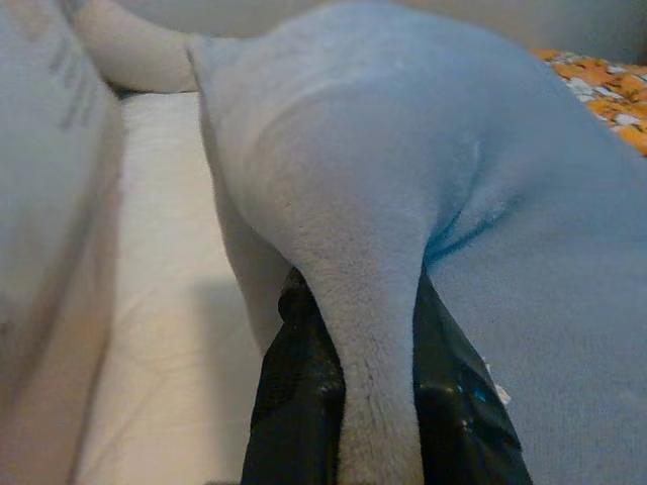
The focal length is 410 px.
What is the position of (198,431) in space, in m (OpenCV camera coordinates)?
(-0.092, 0.134, 0.299)

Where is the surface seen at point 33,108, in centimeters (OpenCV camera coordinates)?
(-28.0, -13.1, 39.7)

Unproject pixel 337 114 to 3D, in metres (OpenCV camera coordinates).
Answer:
(0.002, -0.028, 0.088)

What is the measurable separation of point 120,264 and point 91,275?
0.062 metres

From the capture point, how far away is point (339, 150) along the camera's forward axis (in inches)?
3.07

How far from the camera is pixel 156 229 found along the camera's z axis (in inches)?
20.15

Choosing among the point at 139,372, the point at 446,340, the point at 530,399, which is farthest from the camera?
the point at 139,372

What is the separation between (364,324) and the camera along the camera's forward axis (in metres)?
0.061

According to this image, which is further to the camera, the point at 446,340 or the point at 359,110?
the point at 359,110

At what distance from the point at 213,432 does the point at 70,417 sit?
0.094 meters

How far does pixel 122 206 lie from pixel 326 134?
53.2cm

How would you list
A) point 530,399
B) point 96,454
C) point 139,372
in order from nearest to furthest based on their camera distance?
point 530,399 < point 96,454 < point 139,372

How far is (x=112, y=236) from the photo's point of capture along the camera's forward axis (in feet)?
1.544

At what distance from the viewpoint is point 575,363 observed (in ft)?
0.302

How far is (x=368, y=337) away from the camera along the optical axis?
2.39 inches

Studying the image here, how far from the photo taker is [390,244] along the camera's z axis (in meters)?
0.066

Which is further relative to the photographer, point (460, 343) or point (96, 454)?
point (96, 454)

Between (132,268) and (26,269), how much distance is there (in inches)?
6.05

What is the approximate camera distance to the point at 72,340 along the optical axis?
31.2cm

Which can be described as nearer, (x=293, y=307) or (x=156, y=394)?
(x=293, y=307)

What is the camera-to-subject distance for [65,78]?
0.523m

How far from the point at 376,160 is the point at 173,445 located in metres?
0.288
